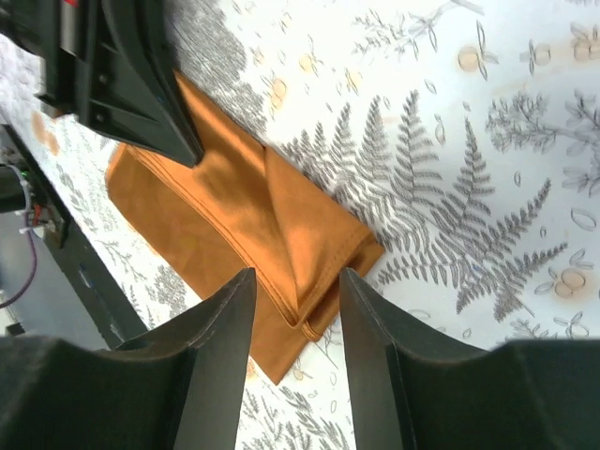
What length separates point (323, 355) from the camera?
0.857ft

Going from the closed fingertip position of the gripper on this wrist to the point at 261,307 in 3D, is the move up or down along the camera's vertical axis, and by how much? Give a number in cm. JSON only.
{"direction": "down", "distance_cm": 3.8}

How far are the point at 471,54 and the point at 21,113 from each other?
55.7 centimetres

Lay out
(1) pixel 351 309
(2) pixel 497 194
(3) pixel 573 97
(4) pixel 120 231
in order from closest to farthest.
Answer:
1. (1) pixel 351 309
2. (3) pixel 573 97
3. (2) pixel 497 194
4. (4) pixel 120 231

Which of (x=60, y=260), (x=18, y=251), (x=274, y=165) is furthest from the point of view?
(x=18, y=251)

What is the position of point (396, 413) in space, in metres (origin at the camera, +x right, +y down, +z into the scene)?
(0.017, 0.032, 0.063)

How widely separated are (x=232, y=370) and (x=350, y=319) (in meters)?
0.04

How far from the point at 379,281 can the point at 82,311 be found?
0.50 metres

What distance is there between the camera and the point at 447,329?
199mm

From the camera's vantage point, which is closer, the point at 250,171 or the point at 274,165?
the point at 274,165

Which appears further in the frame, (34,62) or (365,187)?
(34,62)

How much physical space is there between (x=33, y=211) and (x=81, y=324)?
0.598 ft

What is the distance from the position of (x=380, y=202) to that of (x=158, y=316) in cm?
29.6

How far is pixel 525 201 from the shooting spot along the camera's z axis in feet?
0.53

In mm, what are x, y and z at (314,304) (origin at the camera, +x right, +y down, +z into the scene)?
(8, 45, 221)

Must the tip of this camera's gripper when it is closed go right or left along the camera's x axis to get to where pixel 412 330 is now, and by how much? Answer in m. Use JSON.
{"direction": "right", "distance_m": 0.027}

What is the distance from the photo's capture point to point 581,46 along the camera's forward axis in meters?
0.14

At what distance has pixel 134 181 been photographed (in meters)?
0.33

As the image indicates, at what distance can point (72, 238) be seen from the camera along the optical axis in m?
0.49

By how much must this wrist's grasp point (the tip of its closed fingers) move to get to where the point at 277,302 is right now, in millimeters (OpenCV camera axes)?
(-15, 31, 103)

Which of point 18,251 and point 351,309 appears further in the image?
point 18,251

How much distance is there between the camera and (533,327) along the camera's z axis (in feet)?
0.56

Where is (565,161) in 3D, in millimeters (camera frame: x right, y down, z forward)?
(108, -28, 149)

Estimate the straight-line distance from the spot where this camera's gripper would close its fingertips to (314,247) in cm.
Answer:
6.4

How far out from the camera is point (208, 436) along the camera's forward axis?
7.7 cm

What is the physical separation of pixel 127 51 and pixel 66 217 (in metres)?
0.34

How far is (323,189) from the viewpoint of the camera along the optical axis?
0.735ft
